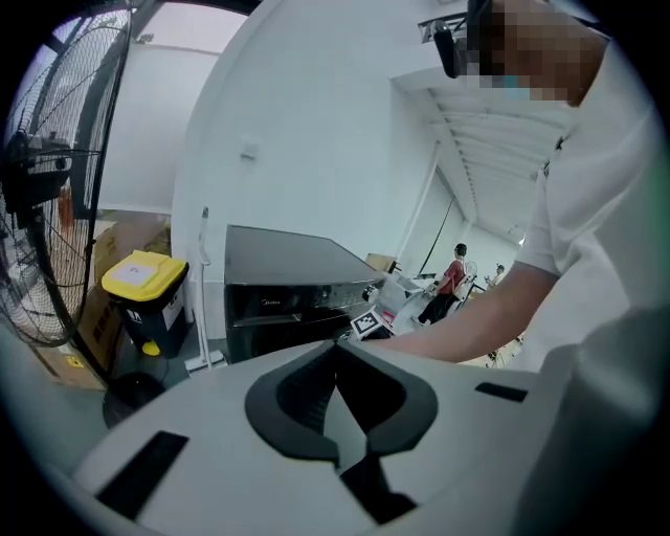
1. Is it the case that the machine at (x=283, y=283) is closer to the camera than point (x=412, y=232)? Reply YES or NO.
YES.
